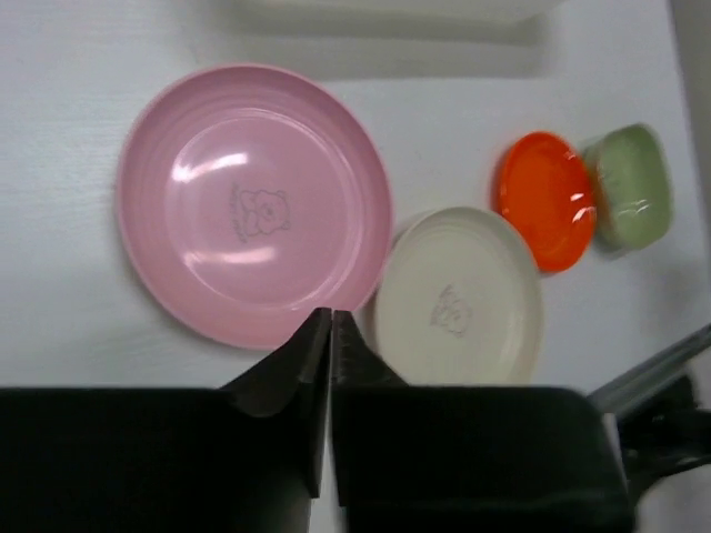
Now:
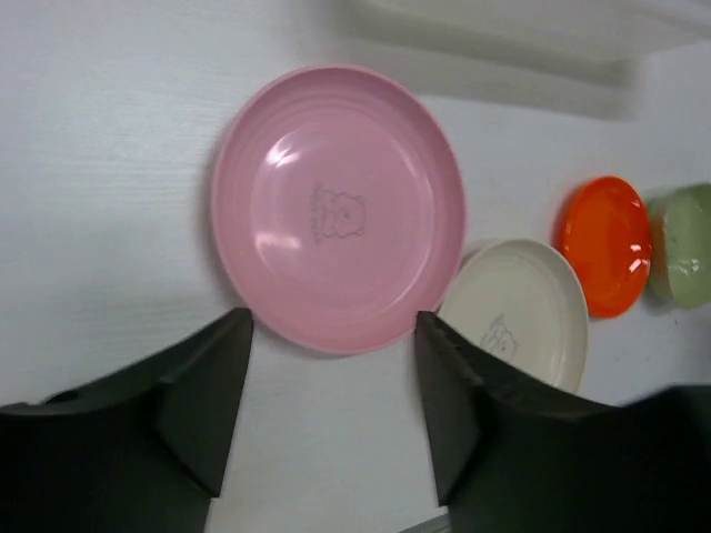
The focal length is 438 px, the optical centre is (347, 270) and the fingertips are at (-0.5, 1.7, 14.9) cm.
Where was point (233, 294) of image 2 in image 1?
[161, 308]
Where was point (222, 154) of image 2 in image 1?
[124, 171]
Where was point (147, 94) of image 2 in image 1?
[37, 124]
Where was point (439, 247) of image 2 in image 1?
[370, 228]
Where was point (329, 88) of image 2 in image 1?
[228, 89]
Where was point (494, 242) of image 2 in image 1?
[428, 214]
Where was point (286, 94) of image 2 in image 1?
[181, 103]
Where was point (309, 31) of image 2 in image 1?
[201, 36]
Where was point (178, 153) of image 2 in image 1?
[81, 177]
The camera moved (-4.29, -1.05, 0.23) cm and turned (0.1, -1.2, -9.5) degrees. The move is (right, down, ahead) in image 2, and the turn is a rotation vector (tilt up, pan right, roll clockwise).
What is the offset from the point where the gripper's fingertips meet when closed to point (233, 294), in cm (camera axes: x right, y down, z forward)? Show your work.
In image 1: (161, 308)
Lens distortion: small
Corrected for the turn = (161, 308) rotated by (-0.1, 1.2, 9.5) degrees = (168, 278)
Shift in x = 168 - 233 = -65 px
Pixels from centre = 168 - 347 = -179 px
Depth = (focal length · move right - pixels from centre · move ahead) / shift = (438 · (-4.29) - (-179) · 0.23) / (-65) = (-1879.02 - (-41.17)) / (-65) = -1837.85 / (-65) = 28.3 cm
Right of the camera = (x - centre x) · depth / focal length = (233 - 347) · 28.3 / 438 = -7.4 cm
Down from the camera = (y - centre y) · depth / focal length = (294 - 270) · 28.3 / 438 = 1.6 cm
Offset = (right, down, depth) - fingertips = (-7.4, 1.6, 28.3) - (-0.5, 1.7, 14.9) = (-6.9, -0.1, 13.4) cm
Between the fingers? no
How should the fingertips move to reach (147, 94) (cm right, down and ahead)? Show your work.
In image 1: (37, 124)
Lens distortion: small
Corrected for the turn = (37, 124) rotated by (-0.1, 1.2, 9.5) degrees = (78, 79)
Shift in x = 78 - 147 = -69 px
Pixels from centre = 78 - 347 = -269 px
Depth = (focal length · move right - pixels from centre · move ahead) / shift = (438 · (-4.29) - (-269) · 0.23) / (-69) = (-1879.02 - (-61.87)) / (-69) = -1817.15 / (-69) = 26.3 cm
Right of the camera ≈ -12.2 cm
Down from the camera ≈ -10.7 cm
Offset = (right, down, depth) - fingertips = (-12.2, -10.7, 26.3) - (-0.5, 1.7, 14.9) = (-11.7, -12.4, 11.4) cm
Between the fingers? no
